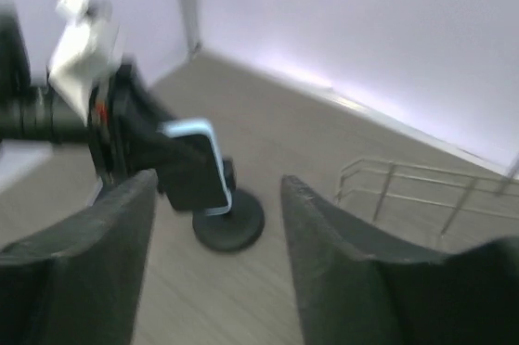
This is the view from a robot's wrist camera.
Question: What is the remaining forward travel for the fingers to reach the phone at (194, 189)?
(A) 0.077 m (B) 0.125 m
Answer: B

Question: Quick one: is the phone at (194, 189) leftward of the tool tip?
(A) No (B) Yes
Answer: B

